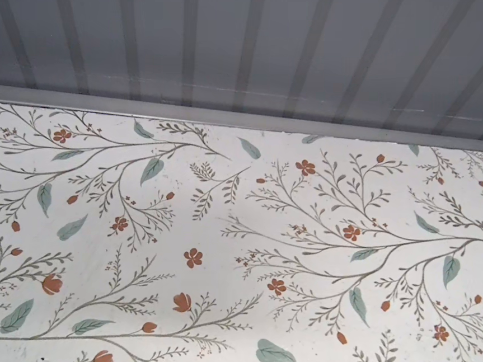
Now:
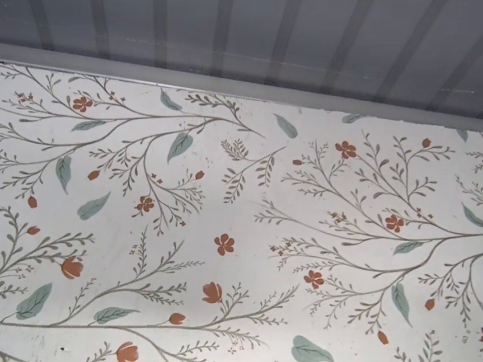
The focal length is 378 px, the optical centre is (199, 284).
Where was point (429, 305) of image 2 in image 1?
[385, 306]
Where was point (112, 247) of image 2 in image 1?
[89, 264]
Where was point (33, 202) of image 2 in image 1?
[16, 226]
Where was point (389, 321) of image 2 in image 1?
[347, 323]
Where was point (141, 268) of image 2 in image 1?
[116, 282]
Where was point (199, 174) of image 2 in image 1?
[170, 195]
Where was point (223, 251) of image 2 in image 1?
[191, 264]
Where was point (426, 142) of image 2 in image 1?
[380, 158]
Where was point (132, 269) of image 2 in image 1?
[108, 283]
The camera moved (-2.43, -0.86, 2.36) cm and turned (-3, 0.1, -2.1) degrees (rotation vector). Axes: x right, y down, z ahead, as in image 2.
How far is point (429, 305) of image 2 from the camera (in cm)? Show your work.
Match in image 1: (385, 306)
Lens distortion: small
Corrected for the turn = (385, 306) rotated by (3, -0.1, 2.1) degrees = (383, 293)
Parallax in x = 383 − 429 = -46 px
Pixels from centre = 383 − 199 = 184 px
Depth = (focal length × move right − pixels from centre × move ahead) ÷ parallax = (378 × (-2.43) − 184 × 2.36) ÷ (-46) = (-918.54 − 434.24) ÷ (-46) = -1352.78 ÷ (-46) = 29.4 cm
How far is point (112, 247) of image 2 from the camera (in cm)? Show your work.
Match in image 1: (89, 264)
Lens distortion: small
Corrected for the turn = (89, 264) rotated by (3, -0.1, 2.1) degrees = (89, 240)
Parallax in x = 89 − 112 = -23 px
Pixels from centre = 89 − 199 = -110 px
Depth = (focal length × move right − pixels from centre × move ahead) ÷ parallax = (378 × (-2.43) − (-110) × 2.36) ÷ (-23) = (-918.54 − (-259.6)) ÷ (-23) = -658.94 ÷ (-23) = 28.6 cm
